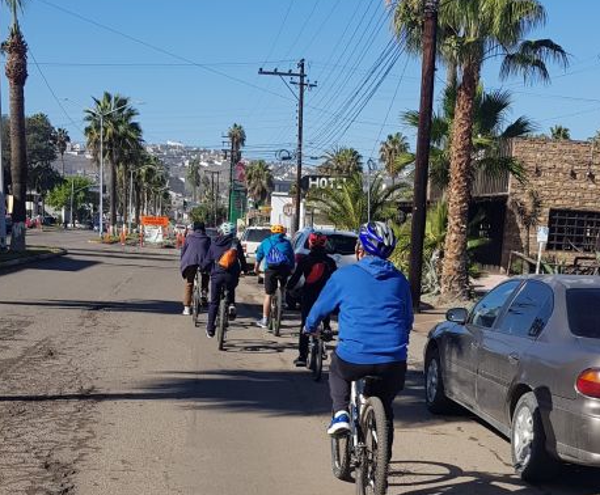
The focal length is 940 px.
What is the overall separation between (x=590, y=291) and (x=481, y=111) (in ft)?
59.9

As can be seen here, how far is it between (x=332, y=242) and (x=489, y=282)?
12034 mm

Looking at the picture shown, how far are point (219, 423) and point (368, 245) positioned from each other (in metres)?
2.94

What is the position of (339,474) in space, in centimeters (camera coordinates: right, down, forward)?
(29, 166, 676)

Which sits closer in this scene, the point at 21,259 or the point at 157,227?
the point at 21,259

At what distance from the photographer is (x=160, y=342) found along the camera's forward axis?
1369cm

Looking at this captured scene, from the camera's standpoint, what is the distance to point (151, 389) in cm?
992

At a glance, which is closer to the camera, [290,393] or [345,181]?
[290,393]

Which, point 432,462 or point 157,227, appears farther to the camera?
point 157,227

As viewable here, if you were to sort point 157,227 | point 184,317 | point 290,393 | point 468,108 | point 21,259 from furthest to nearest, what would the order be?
point 157,227
point 21,259
point 468,108
point 184,317
point 290,393

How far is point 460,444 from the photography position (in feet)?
26.4

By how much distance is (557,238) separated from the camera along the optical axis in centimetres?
3302

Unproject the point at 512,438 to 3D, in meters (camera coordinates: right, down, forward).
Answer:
(1.63, 1.46, 7.12)

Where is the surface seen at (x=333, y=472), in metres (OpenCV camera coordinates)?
(0.25, 1.68, 6.92)

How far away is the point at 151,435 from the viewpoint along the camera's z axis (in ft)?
25.7

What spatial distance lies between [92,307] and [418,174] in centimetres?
752

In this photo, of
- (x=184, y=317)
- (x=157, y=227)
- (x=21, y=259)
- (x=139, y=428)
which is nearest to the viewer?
(x=139, y=428)

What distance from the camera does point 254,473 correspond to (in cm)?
678

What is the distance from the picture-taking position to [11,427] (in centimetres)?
780

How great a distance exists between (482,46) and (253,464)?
56.9 feet

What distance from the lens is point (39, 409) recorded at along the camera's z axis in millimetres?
8591

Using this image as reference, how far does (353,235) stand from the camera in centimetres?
2260

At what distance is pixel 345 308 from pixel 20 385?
4.90 meters
